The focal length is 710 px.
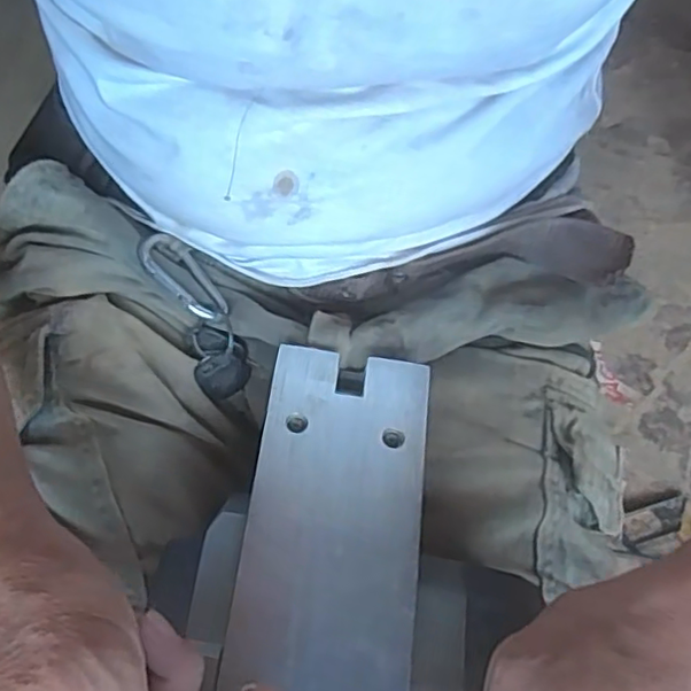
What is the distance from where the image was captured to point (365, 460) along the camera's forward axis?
0.330m

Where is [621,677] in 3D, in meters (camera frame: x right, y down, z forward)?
(0.086, 0.108, 0.243)

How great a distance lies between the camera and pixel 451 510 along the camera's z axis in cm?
37.6

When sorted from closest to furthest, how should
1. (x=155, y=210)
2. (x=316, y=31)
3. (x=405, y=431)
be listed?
(x=316, y=31), (x=405, y=431), (x=155, y=210)

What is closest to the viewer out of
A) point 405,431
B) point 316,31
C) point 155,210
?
point 316,31

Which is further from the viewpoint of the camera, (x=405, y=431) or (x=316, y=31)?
(x=405, y=431)

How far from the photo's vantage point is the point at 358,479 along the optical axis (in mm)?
325

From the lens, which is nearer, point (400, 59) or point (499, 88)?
point (400, 59)

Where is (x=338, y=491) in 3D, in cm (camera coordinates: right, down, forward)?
(-0.6, 6.7, 32.1)

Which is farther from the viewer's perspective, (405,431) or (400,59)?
(405,431)

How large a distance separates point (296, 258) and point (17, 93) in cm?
111.3

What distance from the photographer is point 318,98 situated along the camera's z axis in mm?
321

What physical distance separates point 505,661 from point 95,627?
14.9cm

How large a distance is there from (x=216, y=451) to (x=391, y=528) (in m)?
0.114

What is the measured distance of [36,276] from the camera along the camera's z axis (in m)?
0.372

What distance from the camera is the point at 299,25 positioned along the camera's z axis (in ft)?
0.922

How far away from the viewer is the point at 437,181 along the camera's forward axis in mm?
353

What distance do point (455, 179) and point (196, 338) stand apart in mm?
155

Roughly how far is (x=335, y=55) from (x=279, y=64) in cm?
2.3

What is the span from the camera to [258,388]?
38.8 centimetres

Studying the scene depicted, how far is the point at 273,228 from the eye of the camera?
0.356 metres

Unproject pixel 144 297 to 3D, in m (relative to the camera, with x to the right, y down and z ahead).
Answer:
(-0.114, -0.026, 0.381)

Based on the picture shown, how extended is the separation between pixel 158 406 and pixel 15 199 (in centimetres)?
14.4
